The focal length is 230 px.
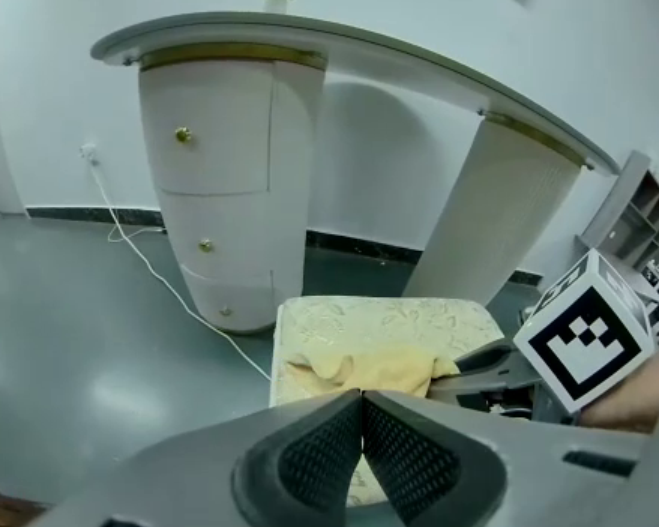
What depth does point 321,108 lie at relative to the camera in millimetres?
744

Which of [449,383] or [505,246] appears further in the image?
[505,246]

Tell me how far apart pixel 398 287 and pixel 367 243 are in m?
0.259

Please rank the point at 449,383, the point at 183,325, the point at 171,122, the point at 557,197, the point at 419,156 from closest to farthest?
1. the point at 449,383
2. the point at 171,122
3. the point at 557,197
4. the point at 183,325
5. the point at 419,156

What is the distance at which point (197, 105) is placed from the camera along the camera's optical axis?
11.71 inches

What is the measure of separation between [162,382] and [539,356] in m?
0.845

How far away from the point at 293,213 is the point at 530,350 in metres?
0.523

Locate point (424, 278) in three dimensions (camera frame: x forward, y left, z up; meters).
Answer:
(0.708, -0.313, -0.047)

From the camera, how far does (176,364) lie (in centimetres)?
60.9

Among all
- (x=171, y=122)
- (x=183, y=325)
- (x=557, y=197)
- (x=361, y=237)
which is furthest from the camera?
(x=361, y=237)

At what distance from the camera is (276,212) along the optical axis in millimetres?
494

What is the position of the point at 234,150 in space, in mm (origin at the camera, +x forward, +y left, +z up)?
(364, 164, 194)

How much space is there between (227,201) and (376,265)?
796 millimetres

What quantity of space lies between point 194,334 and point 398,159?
0.972 m

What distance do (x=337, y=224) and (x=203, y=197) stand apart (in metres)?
0.690

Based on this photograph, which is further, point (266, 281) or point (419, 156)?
point (419, 156)

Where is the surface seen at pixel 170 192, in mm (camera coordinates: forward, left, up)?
(400, 314, 142)

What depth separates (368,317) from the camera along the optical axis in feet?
0.955

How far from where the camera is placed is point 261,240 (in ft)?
1.683

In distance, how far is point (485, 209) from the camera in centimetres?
46.9

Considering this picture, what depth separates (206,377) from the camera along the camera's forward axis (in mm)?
594

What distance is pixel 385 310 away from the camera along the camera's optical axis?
30.5 cm
